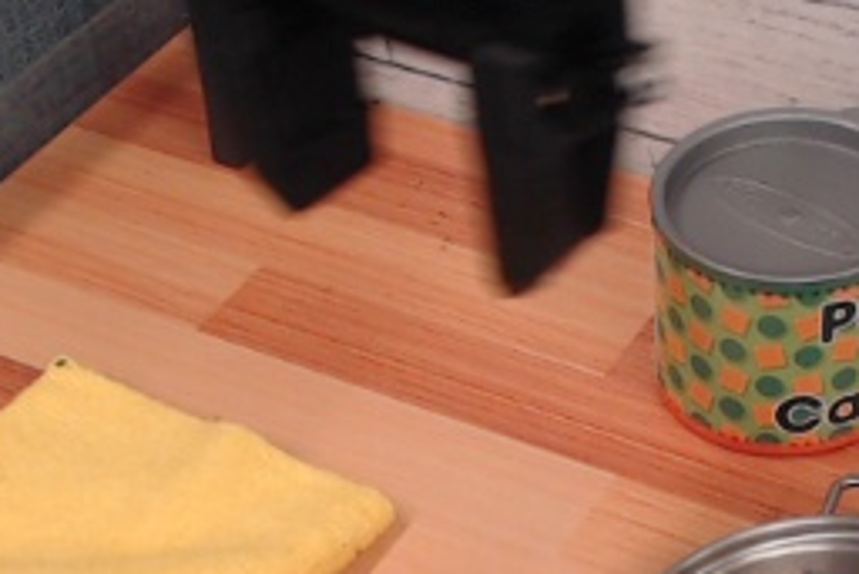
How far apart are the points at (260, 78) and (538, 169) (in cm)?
6.7
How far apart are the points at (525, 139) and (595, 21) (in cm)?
2.2
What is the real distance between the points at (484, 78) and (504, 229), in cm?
3.0
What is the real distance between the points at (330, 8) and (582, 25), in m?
0.053
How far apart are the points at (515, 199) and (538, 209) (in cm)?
0.4
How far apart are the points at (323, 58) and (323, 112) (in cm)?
1.1
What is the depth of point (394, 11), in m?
0.343
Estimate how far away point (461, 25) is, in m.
0.336
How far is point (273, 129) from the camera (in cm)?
37.7
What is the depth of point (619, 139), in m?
0.352
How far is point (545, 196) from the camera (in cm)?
33.9
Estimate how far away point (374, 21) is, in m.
0.348
